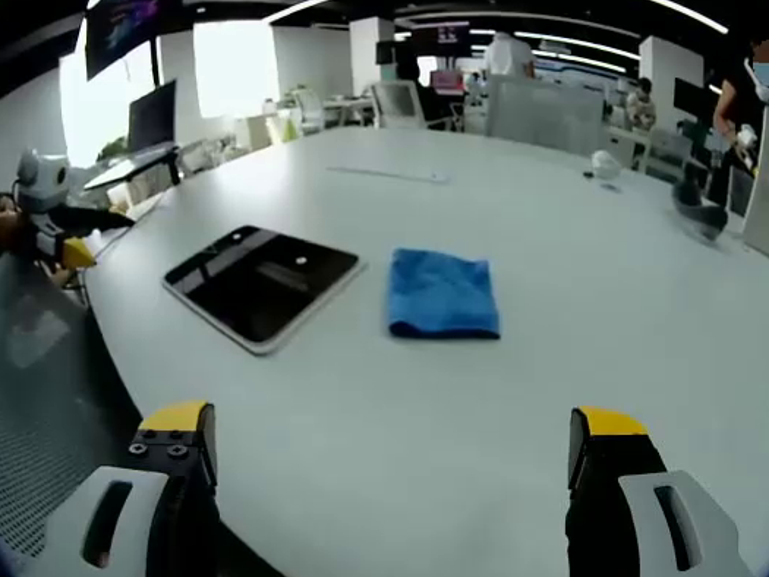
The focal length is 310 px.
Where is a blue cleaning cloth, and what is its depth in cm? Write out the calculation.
Location: (440, 293)
Edge pixels: (388, 293), (491, 293)
Size in pixels = 491 - 388 = 103 px
Real size ≈ 9.5 cm
Distance = focal length · real size / size in pixels = 310 · 9.5 / 103 = 28.6 cm
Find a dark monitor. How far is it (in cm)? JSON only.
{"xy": [153, 110], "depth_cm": 75.6}
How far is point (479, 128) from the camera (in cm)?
244.9
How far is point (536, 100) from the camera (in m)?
0.896
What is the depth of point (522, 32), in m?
4.430
